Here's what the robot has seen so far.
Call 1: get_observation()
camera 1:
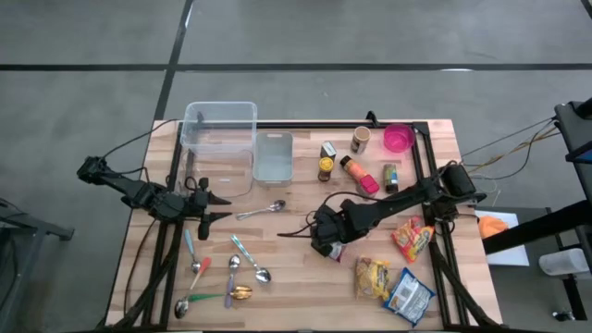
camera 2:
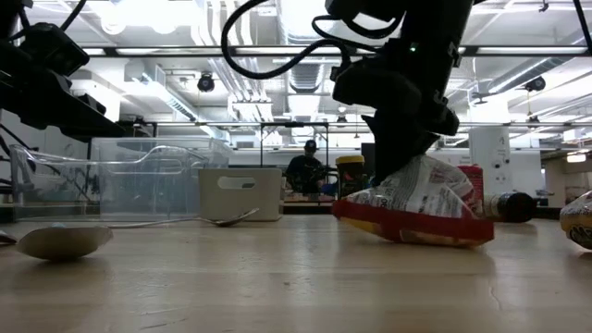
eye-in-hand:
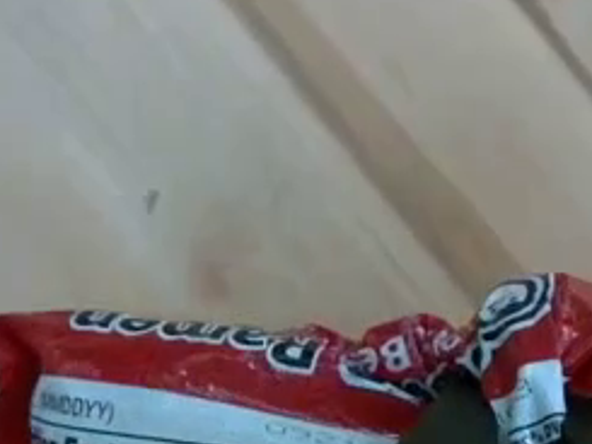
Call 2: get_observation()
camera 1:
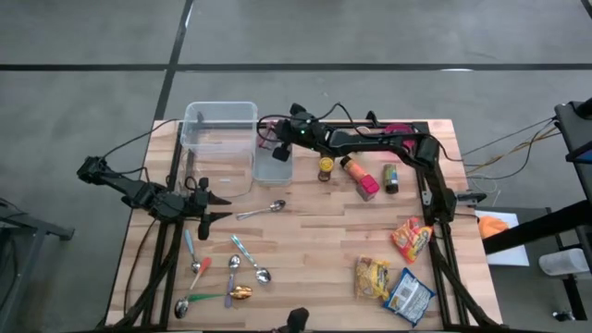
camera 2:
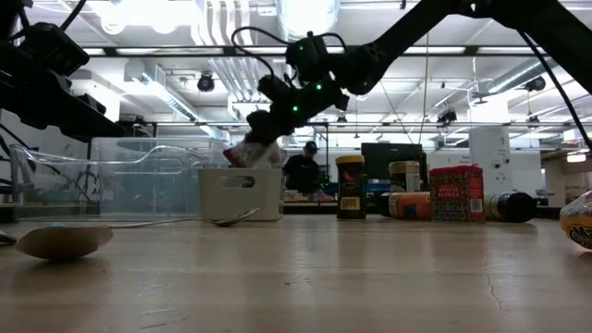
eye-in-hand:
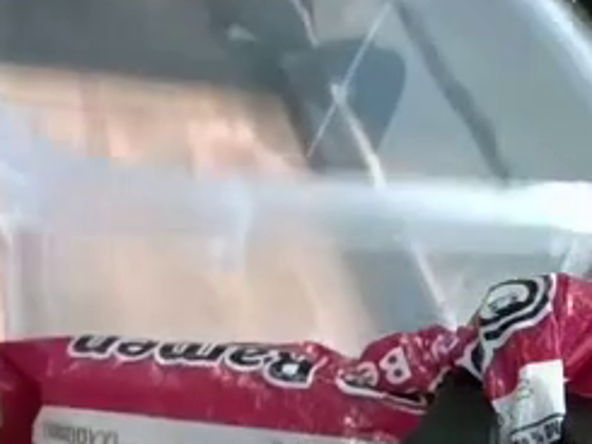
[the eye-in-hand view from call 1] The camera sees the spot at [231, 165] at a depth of 0.155m.
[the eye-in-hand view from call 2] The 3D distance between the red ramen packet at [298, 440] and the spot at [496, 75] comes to 0.197m.
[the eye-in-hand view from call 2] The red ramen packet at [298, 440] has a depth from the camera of 0.107m.
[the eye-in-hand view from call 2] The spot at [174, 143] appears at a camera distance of 0.391m.
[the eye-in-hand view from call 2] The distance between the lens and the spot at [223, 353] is 0.113m.
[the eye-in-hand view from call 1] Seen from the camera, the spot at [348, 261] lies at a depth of 0.151m.
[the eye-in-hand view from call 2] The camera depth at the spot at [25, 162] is 0.137m.
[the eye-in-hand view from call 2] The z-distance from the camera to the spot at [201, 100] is 0.423m.
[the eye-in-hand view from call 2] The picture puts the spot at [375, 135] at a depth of 0.365m.
